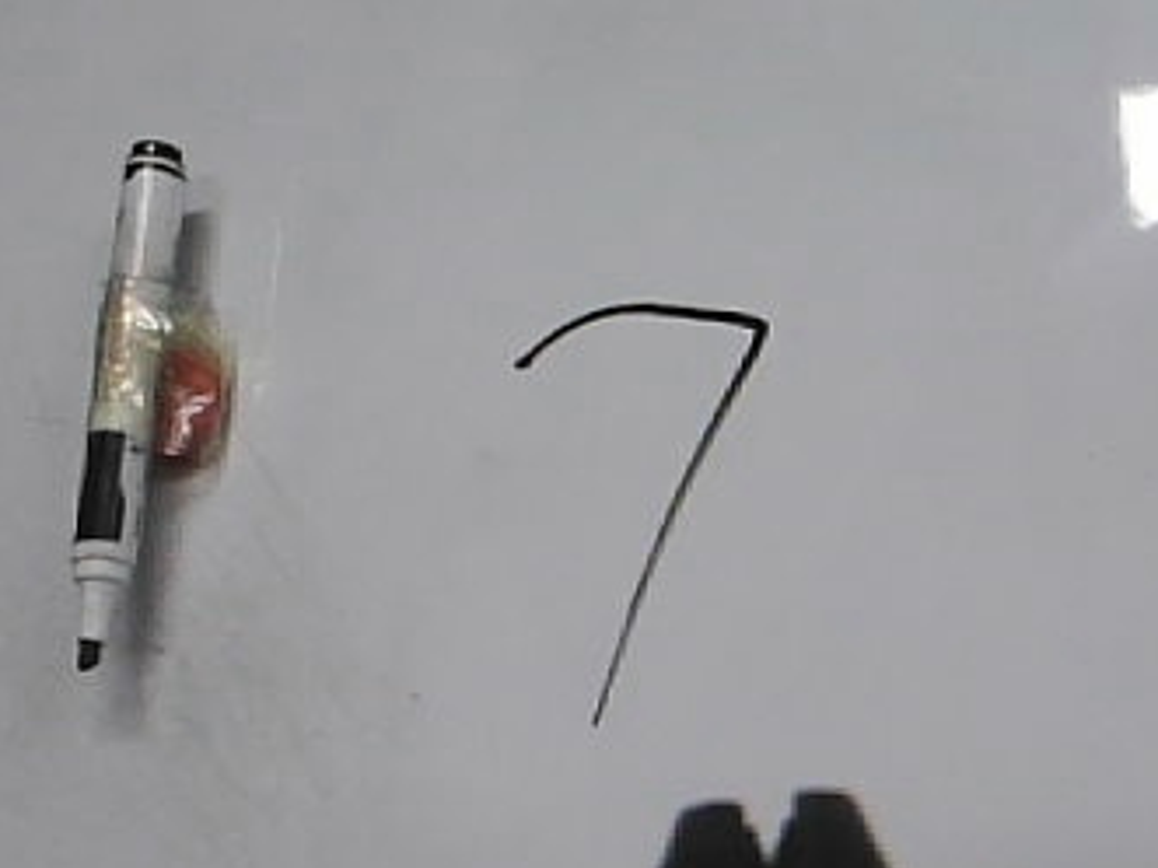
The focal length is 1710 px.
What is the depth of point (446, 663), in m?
0.39
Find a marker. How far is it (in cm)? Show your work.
Location: (134, 313)
Edge pixels: (88, 671), (157, 140)
Size in the image = √((157 − 88)² + (671 − 140)²) = 535 px
Real size ≈ 13.7 cm
Depth = focal length × real size / size in the image = 1710 × 13.7 / 535 = 43.8 cm
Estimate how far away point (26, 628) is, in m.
0.45
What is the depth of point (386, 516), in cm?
41.1
